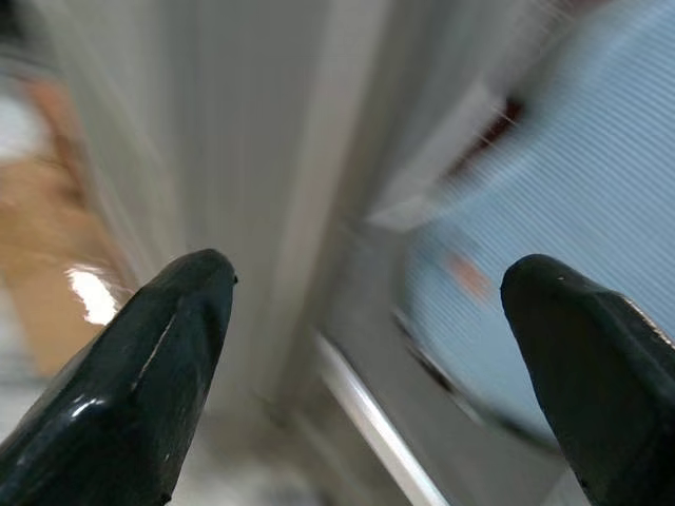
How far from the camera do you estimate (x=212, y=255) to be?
0.321ft

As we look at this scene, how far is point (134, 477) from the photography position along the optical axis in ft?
0.201

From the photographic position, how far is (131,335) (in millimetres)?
63

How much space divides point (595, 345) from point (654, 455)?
1.7cm

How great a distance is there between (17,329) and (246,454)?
1.661 feet

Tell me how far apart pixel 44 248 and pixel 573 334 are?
107.9cm

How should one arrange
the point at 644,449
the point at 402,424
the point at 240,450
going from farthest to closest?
the point at 240,450 → the point at 402,424 → the point at 644,449

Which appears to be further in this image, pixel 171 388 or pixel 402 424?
pixel 402 424

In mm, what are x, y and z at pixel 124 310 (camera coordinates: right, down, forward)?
(-35, 10, 69)

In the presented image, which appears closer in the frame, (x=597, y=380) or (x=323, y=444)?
(x=597, y=380)

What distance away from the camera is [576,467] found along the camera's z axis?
0.075m

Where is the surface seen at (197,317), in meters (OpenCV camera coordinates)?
(-0.025, 0.012, 0.076)

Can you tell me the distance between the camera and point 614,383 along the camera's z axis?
6.6cm

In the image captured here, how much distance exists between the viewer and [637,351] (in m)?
0.063

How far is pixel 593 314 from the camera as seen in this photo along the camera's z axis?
0.233 ft

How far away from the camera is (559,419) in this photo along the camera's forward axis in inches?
3.16

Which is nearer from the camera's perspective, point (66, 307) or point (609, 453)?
point (609, 453)

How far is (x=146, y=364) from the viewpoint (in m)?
0.060

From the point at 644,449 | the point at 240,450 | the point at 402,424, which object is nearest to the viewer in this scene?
the point at 644,449

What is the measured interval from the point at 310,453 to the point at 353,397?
45.1 centimetres

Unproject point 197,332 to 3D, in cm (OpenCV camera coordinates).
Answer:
(-2.5, 1.5, 7.7)

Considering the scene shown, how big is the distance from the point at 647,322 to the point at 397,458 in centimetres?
40.1
